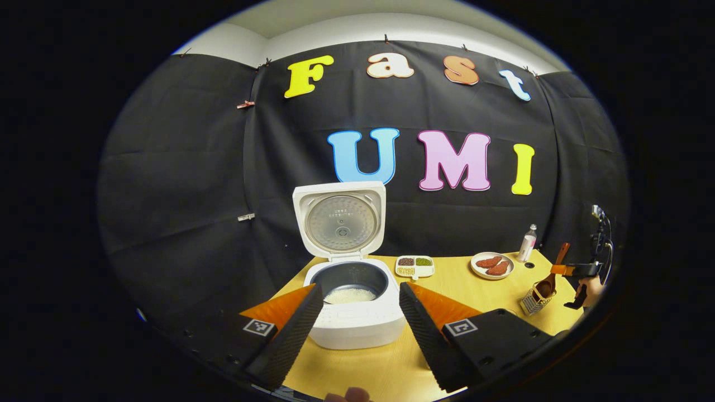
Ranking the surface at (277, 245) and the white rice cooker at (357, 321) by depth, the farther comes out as the surface at (277, 245).
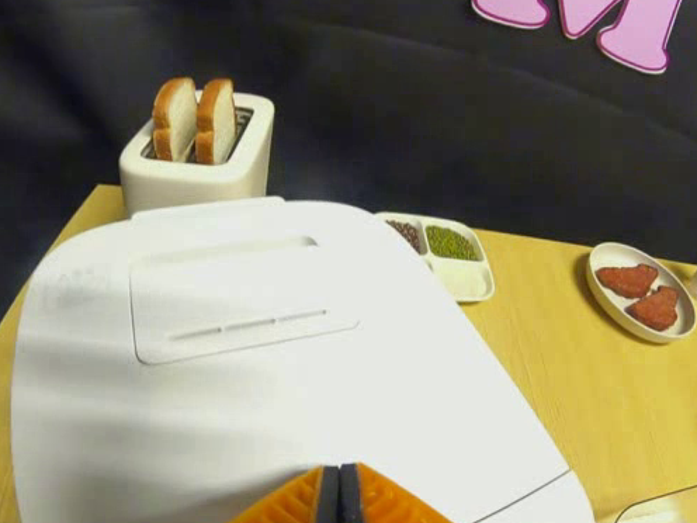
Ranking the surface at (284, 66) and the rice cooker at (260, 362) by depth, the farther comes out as the surface at (284, 66).
